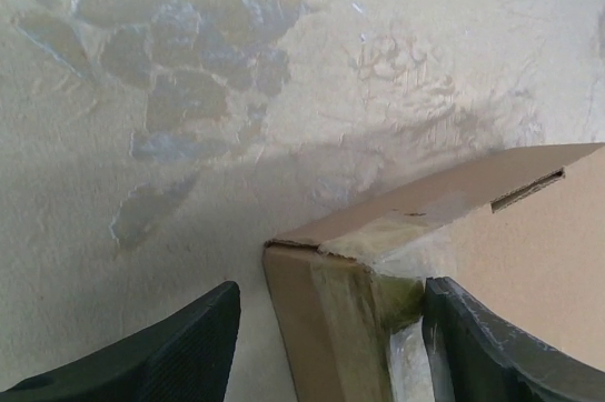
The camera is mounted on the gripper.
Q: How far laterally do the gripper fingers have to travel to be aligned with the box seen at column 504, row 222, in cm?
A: 6.1 centimeters to the right
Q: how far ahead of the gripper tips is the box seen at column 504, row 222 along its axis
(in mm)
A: ~35 millimeters
